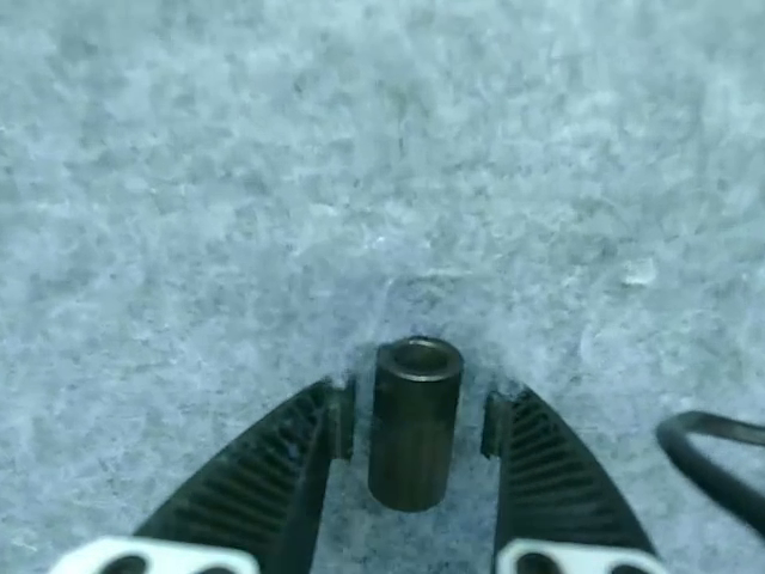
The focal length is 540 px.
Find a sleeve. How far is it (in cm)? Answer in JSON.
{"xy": [412, 407], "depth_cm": 10.8}
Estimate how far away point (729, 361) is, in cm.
11.7
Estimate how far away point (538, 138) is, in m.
0.101
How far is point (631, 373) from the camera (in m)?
0.119
